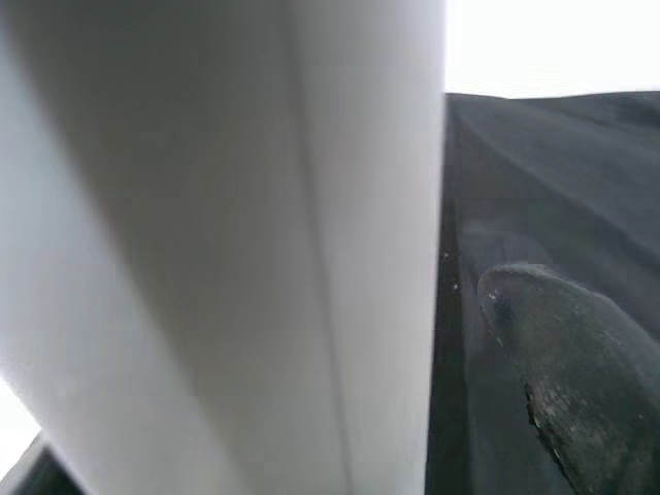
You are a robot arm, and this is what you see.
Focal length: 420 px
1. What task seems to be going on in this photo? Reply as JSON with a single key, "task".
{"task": "grasping or moving an object held very close to the camera"}
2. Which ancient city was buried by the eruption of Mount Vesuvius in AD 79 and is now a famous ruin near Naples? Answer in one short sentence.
The city was Pompeii.
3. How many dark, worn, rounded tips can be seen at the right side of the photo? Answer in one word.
One
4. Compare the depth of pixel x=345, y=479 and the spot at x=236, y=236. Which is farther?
Pixel x=345, y=479.
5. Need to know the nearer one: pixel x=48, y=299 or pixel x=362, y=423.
Pixel x=48, y=299.
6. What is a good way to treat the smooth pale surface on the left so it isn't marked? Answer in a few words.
Use light pressure and avoid scraping
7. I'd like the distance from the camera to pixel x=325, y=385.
5.0cm.
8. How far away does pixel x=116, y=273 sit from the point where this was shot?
3.6cm.
